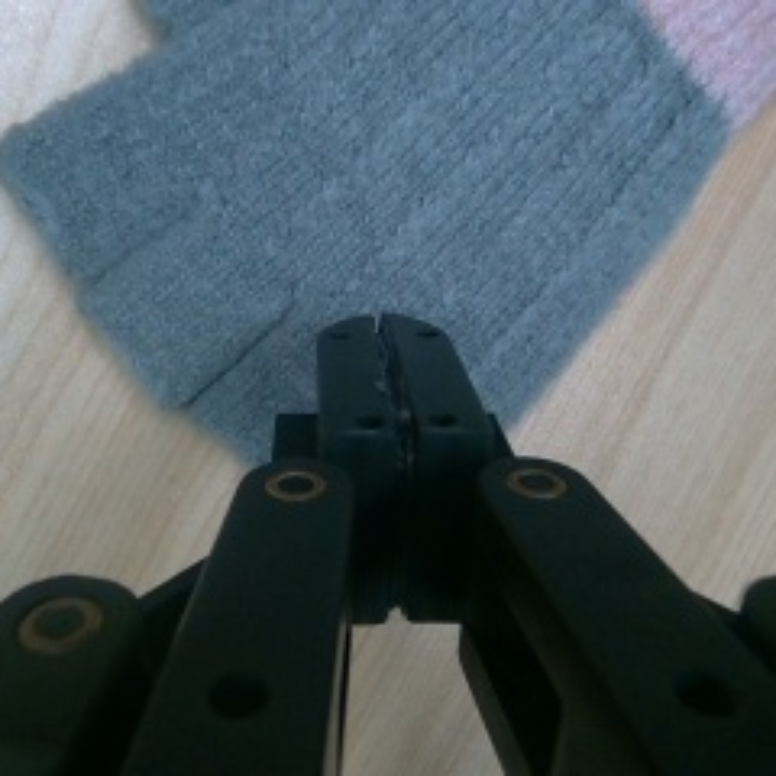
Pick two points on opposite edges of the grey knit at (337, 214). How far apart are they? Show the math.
Physical size ~ 12.0 cm
Endpoints: (57, 255), (713, 161)
Apparent size = sqrt((713 - 57)**2 + (255 - 161)**2) = 663 px
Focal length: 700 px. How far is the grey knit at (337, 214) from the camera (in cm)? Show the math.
Depth = focal length * physical size / apparent size = 700 * 12.0 / 663 = 12.7 cm
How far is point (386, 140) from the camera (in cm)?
11.5
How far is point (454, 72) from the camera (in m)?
0.118
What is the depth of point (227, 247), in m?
0.113
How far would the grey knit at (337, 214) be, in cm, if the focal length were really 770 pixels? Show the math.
Depth = focal length * physical size / apparent size = 770 * 12.0 / 663 = 13.9 cm
